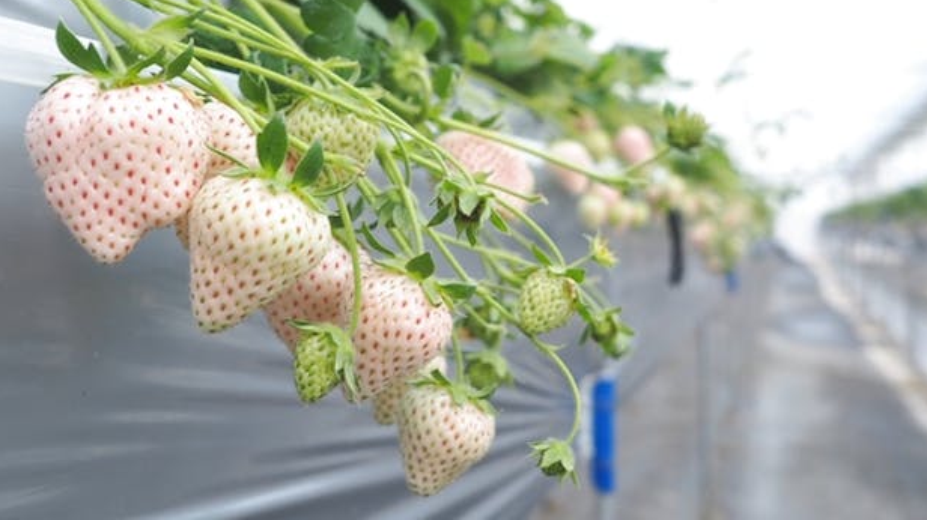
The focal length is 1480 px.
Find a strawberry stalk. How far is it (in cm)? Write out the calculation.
Pixel: (352, 260)
Edge pixels: (342, 193), (352, 335)
Size in pixels = sqrt((352 - 342)^2 + (335 - 193)^2) = 142 px
True size: about 3.7 cm
Distance = focal length * true size / size in pixels = 1480 * 3.7 / 142 = 38.6 cm
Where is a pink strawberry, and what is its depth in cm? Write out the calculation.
Pixel: (116, 160)
Edge pixels: (27, 119), (194, 194)
Size in pixels = sqrt((194 - 27)^2 + (194 - 119)^2) = 183 px
True size: about 4.5 cm
Distance = focal length * true size / size in pixels = 1480 * 4.5 / 183 = 36.4 cm
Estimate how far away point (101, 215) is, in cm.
36.8
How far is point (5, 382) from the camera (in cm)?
41.9
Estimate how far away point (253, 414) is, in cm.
52.4
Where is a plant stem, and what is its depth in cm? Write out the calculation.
Pixel: (534, 152)
Edge pixels: (437, 117), (629, 185)
Size in pixels = sqrt((629 - 437)^2 + (185 - 117)^2) = 204 px
True size: about 7.0 cm
Distance = focal length * true size / size in pixels = 1480 * 7.0 / 204 = 50.8 cm
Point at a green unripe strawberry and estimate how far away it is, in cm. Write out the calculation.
Pixel: (333, 139)
Edge pixels: (294, 105), (366, 166)
Size in pixels = sqrt((366 - 294)^2 + (166 - 105)^2) = 94 px
True size: about 2.5 cm
Distance = focal length * true size / size in pixels = 1480 * 2.5 / 94 = 39.4 cm
